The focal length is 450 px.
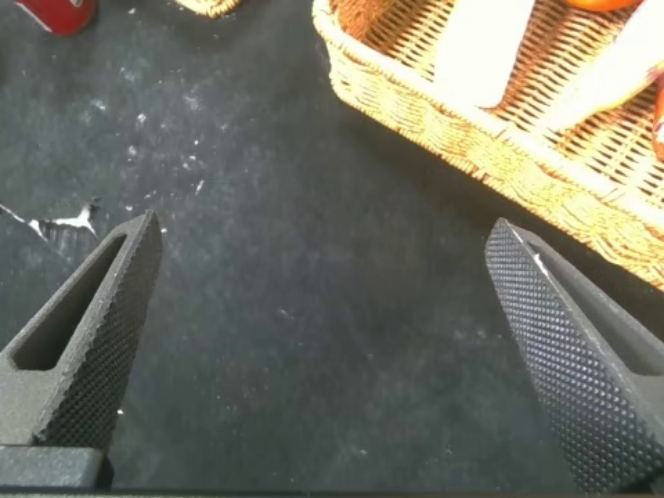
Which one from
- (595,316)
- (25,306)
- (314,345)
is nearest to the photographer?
(595,316)

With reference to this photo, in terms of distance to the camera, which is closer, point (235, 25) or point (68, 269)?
point (68, 269)

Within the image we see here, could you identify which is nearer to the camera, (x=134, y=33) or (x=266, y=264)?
(x=266, y=264)

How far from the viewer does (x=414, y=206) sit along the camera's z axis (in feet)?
0.957

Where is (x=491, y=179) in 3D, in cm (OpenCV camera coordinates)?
(9.5, -4.2, 27.8)

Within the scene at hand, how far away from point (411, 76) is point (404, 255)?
10.4cm

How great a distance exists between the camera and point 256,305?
29.2 centimetres

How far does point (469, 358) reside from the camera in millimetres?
264

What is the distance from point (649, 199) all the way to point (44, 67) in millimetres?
461

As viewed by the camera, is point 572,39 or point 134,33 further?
point 134,33

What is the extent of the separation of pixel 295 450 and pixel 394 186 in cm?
17.5

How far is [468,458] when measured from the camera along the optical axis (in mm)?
251

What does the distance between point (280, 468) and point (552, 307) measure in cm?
21.4

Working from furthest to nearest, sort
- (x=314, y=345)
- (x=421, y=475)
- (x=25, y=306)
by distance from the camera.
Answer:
(x=25, y=306) → (x=314, y=345) → (x=421, y=475)

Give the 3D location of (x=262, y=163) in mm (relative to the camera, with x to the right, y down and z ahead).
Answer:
(-50, -60, 317)

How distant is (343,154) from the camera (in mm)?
309

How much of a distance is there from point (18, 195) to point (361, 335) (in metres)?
0.299

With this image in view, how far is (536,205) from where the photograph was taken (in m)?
0.269

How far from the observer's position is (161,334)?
0.297 m

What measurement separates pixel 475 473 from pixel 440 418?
0.106ft

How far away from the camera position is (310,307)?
0.938 feet

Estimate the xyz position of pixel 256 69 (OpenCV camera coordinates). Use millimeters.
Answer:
(-57, -135, 337)

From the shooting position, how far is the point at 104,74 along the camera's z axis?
0.360 meters
